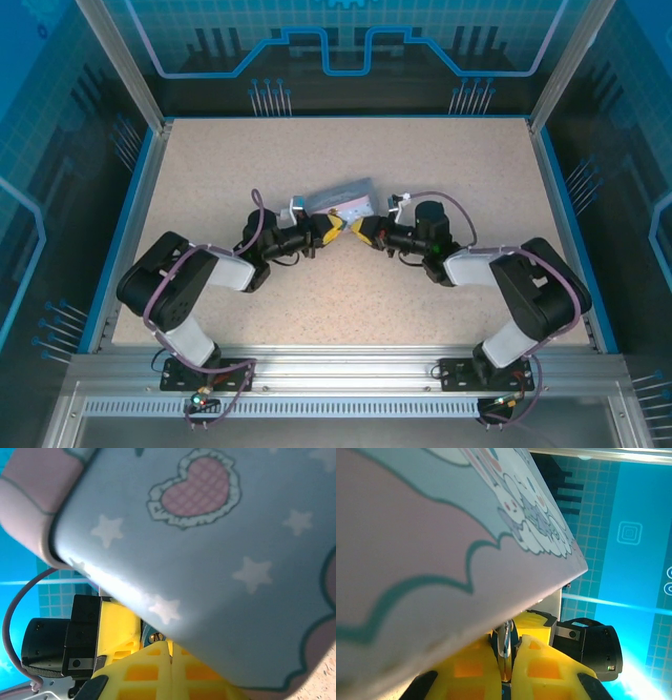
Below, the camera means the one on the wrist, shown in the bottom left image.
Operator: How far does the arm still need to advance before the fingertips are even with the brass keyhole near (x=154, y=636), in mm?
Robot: 19 millimetres
